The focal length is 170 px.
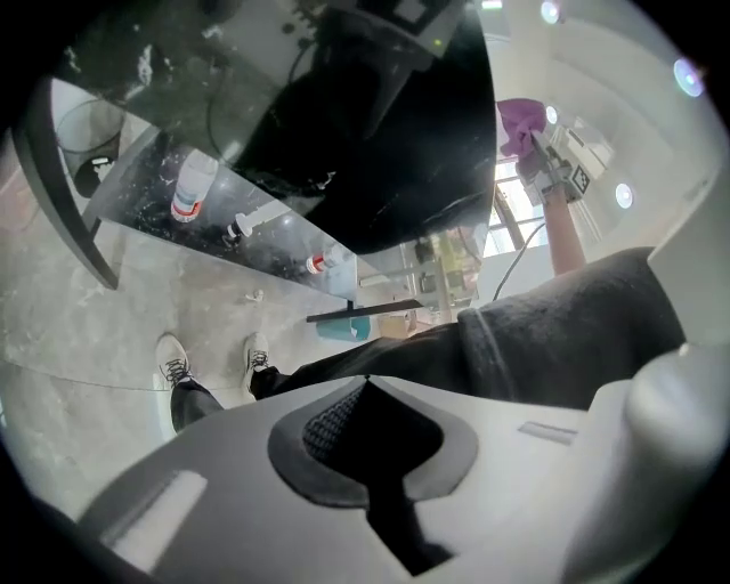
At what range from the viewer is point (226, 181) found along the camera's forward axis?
1.143ft

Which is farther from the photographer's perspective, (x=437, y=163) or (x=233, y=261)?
(x=233, y=261)

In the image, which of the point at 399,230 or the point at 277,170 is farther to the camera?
the point at 399,230

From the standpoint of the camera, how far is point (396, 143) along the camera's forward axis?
0.245 ft

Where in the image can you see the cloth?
(520,119)

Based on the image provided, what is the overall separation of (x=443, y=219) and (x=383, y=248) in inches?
2.62

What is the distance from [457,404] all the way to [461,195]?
13.3 cm

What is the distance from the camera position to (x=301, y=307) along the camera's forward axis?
95.6 centimetres

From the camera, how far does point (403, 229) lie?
150 millimetres

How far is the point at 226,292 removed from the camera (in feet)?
2.002

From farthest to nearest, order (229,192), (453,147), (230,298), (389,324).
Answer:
(389,324), (230,298), (229,192), (453,147)

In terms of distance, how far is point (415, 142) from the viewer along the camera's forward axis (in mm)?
73

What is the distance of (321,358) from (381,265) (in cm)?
94.1

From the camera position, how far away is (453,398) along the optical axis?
0.067 metres

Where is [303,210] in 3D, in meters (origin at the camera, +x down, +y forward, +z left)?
(-0.062, 0.120, 0.047)

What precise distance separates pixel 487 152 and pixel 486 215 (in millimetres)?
66

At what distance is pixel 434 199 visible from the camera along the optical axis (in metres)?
0.114

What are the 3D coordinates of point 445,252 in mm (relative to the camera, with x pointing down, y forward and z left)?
(-47, 191, -95)
